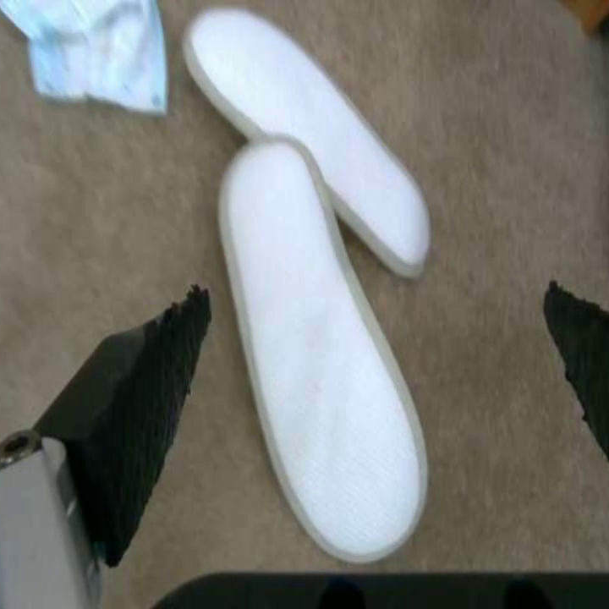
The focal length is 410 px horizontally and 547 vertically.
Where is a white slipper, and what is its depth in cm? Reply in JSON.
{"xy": [333, 398], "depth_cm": 29.6}
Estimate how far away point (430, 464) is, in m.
0.372
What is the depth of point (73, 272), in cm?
28.9
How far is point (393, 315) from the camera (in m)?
0.392
